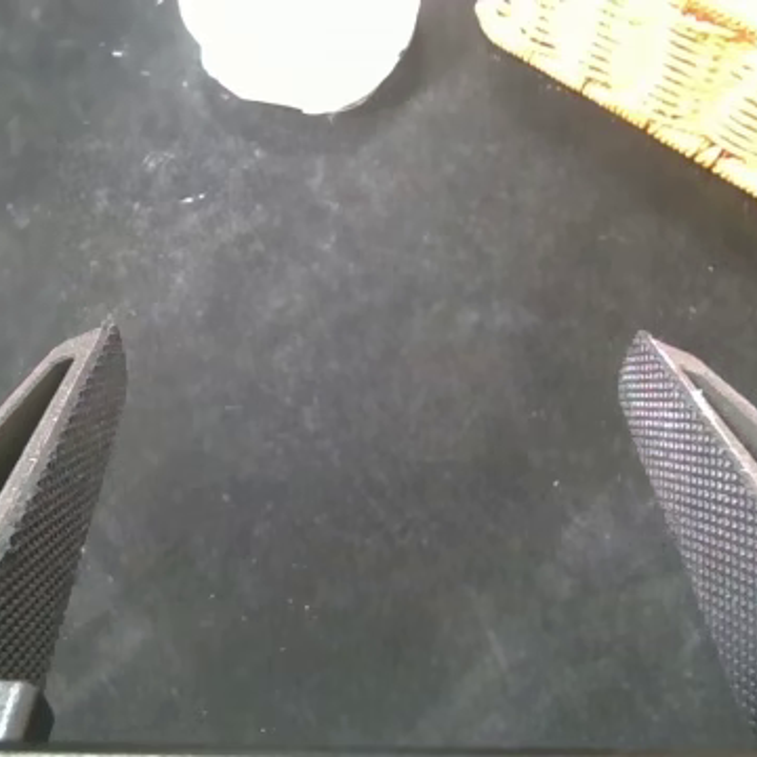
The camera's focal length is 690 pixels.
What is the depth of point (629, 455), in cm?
23.5
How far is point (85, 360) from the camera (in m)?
0.111
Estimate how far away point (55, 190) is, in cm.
31.2
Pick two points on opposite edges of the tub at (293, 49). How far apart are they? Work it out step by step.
Actual size ≈ 9.6 cm
Edges: (200, 57), (400, 57)
Apparent size = 400 - 200 = 200 px
